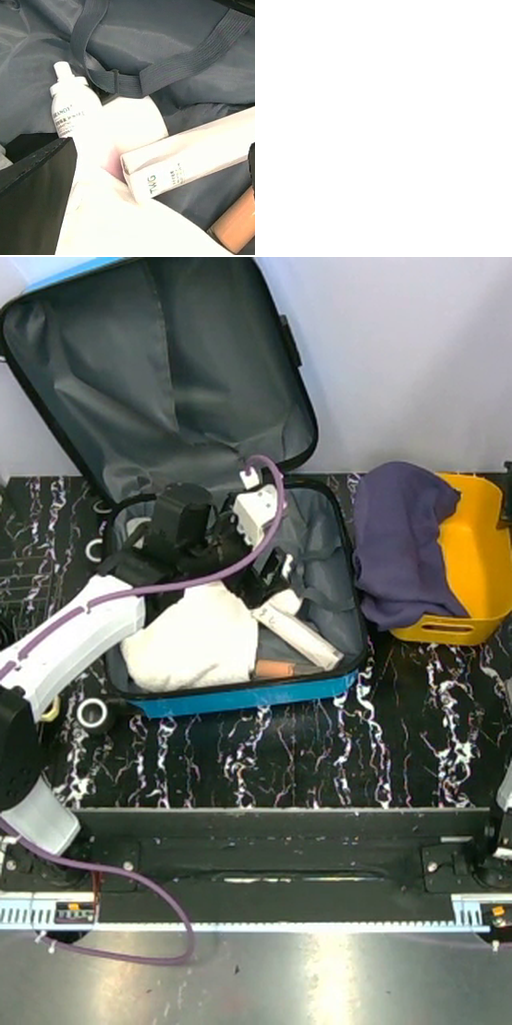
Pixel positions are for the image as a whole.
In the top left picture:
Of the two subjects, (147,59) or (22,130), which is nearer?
(147,59)

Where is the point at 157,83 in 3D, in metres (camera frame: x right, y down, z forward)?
(0.027, -0.039, 0.315)

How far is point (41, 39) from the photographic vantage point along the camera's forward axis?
14.71 inches

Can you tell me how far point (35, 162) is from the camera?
117mm

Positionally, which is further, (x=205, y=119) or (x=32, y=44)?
(x=32, y=44)

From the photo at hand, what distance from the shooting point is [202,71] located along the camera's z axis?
30.9cm

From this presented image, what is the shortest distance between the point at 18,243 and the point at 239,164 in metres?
0.26

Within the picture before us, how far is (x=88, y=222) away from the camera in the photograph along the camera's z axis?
28.1cm

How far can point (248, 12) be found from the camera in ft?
0.86

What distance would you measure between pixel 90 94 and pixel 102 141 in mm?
43

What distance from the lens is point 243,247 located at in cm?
31.0

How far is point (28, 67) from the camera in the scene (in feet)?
1.23

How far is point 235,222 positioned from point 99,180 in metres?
0.12

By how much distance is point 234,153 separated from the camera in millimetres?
294

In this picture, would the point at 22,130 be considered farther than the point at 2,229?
Yes

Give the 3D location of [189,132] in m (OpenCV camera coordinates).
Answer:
(0.052, 0.004, 0.297)

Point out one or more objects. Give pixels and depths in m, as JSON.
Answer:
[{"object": "peach tube", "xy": [237, 222], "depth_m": 0.306}, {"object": "small white bottle", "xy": [73, 112], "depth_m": 0.316}, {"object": "long white box", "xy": [219, 144], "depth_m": 0.291}]

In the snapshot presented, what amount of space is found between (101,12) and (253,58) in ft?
0.47
